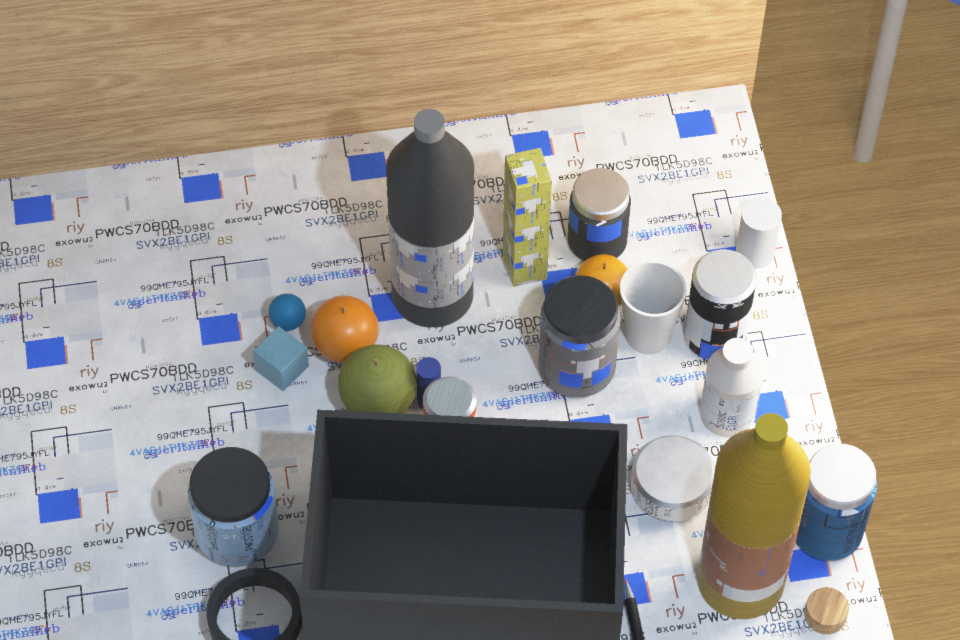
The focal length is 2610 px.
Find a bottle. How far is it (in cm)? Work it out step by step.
Position in the image: (753, 519)
Endpoints: (708, 507), (799, 523)
Apparent size = sqrt((799 - 708)^2 + (523 - 507)^2) = 92 px
Actual size: about 8.7 cm
Distance from the camera = focal length * actual size / apparent size = 2610 * 8.7 / 92 = 246.8 cm
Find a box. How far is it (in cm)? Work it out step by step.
Position in the image: (526, 216)
Endpoints: (504, 217), (549, 217)
Apparent size = 549 - 504 = 45 px
Actual size: about 4.9 cm
Distance from the camera = focal length * actual size / apparent size = 2610 * 4.9 / 45 = 284.2 cm
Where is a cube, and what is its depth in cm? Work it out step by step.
Position in the image: (280, 358)
Endpoints: (263, 341), (298, 376)
Apparent size = sqrt((298 - 263)^2 + (376 - 341)^2) = 49 px
Actual size: about 5.3 cm
Distance from the camera = focal length * actual size / apparent size = 2610 * 5.3 / 49 = 282.3 cm
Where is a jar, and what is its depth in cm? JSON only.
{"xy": [837, 502], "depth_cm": 252.9}
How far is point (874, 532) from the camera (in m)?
3.564
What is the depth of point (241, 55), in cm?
275.6
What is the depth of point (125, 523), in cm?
265.1
